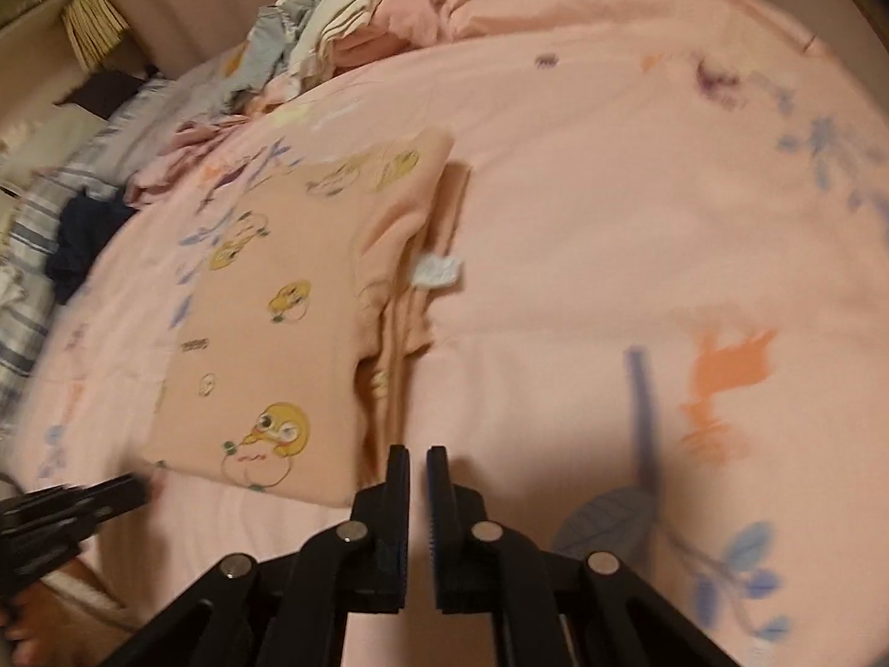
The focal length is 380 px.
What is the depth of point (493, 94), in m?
0.273
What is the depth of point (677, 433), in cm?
11.3
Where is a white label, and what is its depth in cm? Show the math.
Pixel: (437, 269)
Edges: (410, 270), (461, 270)
Apparent size = 461 − 410 = 51 px
Actual size ≈ 2.5 cm
Distance = focal length × actual size ÷ apparent size = 380 × 2.5 ÷ 51 = 18.6 cm
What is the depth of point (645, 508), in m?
0.102
